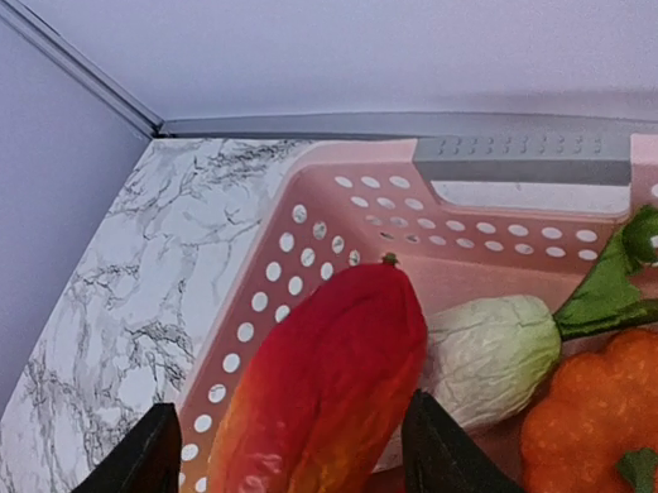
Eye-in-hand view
<question>How far is the pink basket located at [355, 201] from where the fingertips are?</question>
<answer>roughly 12.7 centimeters</answer>
